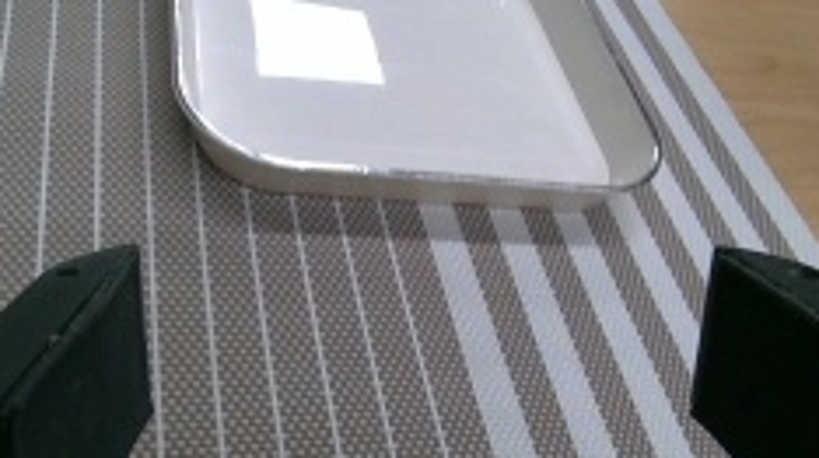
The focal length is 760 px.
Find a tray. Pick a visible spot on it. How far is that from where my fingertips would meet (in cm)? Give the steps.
Where the fingertips would meet: at (421, 299), depth ≈ 11.4 cm
Tray: at (400, 71), depth ≈ 25.5 cm
Ahead = object depth - fingertip depth = 25.5 - 11.4 = 14.1 cm
Right of the fingertips ≈ 0.5 cm
Down from the fingertips ≈ -6.7 cm
Straight-line distance = √(ahead² + right² + down²) = √(14.1² + 0.5² + (-6.7)²) = 15.6 cm
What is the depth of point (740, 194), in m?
0.268
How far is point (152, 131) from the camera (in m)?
0.209
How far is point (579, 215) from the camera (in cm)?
23.7
